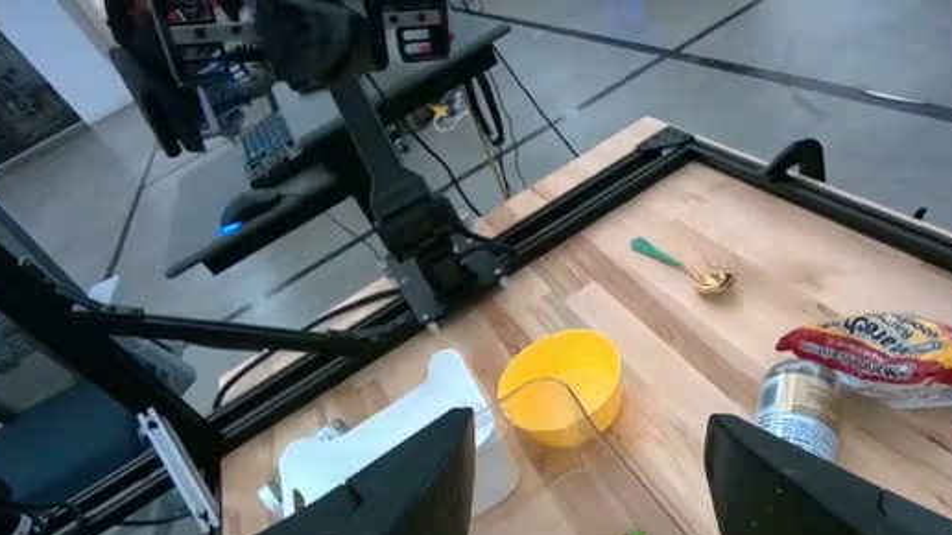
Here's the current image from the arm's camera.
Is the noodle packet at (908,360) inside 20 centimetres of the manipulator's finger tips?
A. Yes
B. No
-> B.
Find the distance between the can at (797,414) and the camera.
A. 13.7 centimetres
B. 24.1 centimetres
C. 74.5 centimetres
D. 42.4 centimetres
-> D.
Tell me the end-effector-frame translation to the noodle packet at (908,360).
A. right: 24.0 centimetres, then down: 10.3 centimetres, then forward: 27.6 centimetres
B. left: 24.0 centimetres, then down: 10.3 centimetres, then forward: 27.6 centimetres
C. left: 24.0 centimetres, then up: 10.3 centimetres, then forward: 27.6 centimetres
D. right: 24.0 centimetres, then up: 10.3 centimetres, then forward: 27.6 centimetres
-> A.
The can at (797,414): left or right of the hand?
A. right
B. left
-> A.
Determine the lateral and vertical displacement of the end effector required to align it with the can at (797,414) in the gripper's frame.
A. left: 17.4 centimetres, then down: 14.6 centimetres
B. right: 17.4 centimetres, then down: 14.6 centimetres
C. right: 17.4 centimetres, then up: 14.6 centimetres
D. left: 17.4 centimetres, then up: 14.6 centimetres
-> B.
